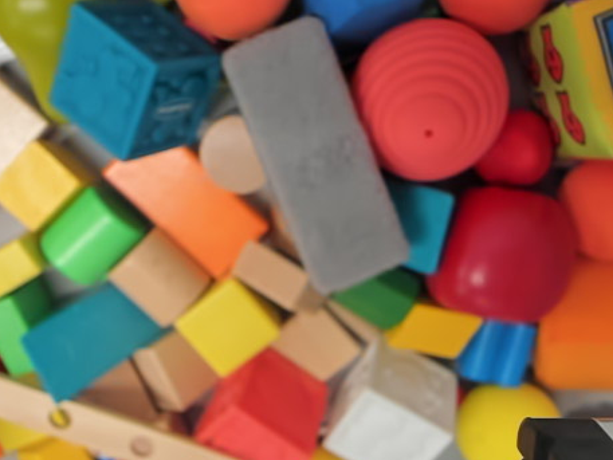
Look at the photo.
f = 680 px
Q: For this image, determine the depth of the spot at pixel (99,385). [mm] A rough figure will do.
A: about 402 mm
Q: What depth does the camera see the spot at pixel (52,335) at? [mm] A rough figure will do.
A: about 375 mm
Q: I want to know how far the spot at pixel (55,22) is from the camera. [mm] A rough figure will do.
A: about 328 mm
